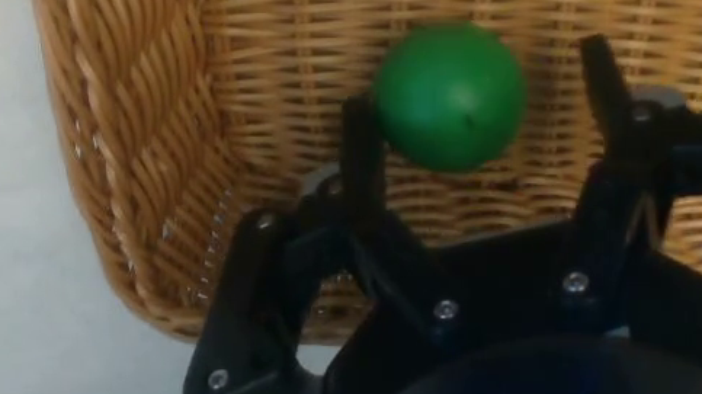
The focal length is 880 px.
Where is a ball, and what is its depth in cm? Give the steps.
Position in the image: (449, 86)
Edges: (375, 96), (525, 96)
Span in the image = 525 - 375 = 150 px
True span ~ 4.0 cm
Distance from the camera = focal length * true span / span in the image = 880 * 4.0 / 150 = 23.5 cm
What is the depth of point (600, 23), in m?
0.267
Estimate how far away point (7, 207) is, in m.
0.314
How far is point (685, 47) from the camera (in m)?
0.272
